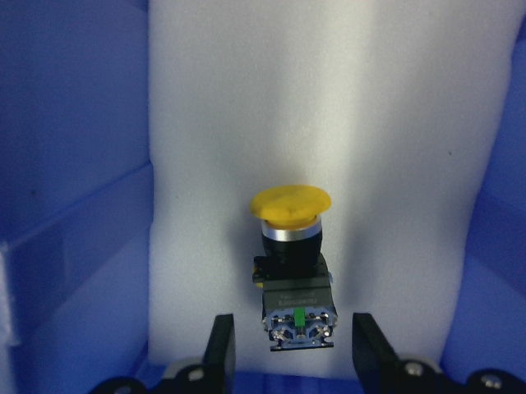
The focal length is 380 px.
Measured across, the yellow-capped button comes to 3.9 cm.
